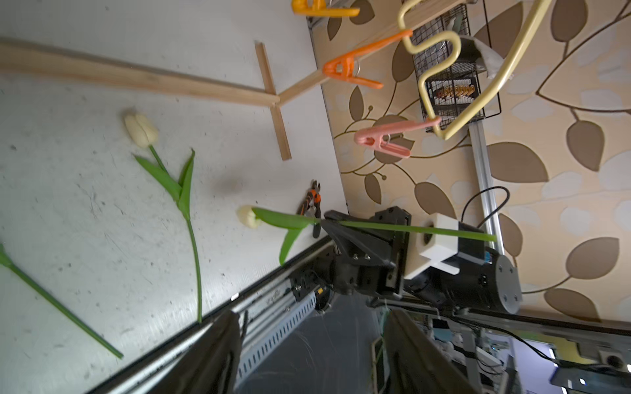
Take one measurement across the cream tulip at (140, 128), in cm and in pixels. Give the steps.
Physical span: about 3.5 cm
Edge pixels: (131, 137), (149, 121)
Span in pixels = sqrt((149 - 131)^2 + (137 - 121)^2) = 24 px
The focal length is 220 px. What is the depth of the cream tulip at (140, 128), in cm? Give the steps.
Distance from the camera = focal length * physical span / span in pixels = 220 * 3.5 / 24 = 32.1 cm
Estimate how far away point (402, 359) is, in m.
0.079
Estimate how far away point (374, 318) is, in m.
0.833
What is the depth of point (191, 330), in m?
0.361
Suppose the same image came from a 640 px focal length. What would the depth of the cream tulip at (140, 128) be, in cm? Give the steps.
Distance from the camera = focal length * physical span / span in pixels = 640 * 3.5 / 24 = 93.3 cm
